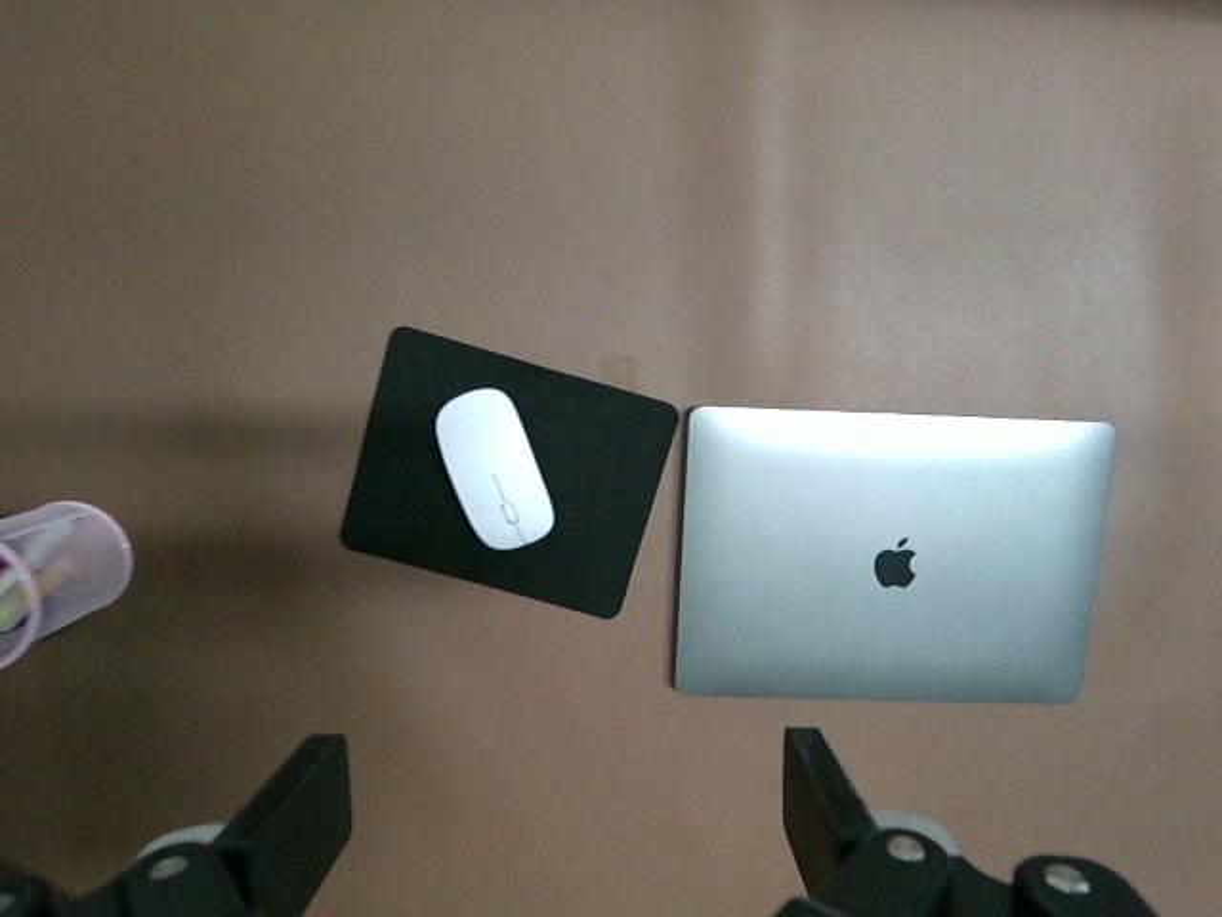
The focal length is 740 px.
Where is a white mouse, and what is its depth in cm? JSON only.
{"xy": [482, 438], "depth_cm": 50.0}
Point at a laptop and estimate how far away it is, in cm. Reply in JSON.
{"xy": [875, 554], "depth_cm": 52.8}
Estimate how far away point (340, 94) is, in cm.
48.5
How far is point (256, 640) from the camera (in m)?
0.537
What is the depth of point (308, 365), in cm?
51.0
